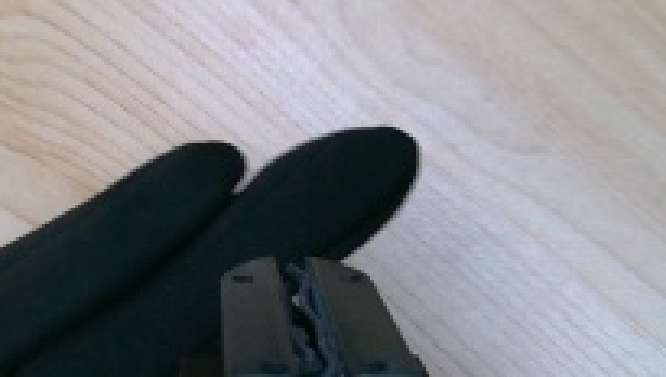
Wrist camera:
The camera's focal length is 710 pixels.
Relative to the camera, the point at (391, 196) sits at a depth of 185 mm.
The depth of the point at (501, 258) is 184 mm.
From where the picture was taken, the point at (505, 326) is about 177 mm away.
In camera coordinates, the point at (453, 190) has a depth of 190 mm.
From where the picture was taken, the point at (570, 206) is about 189 mm away.
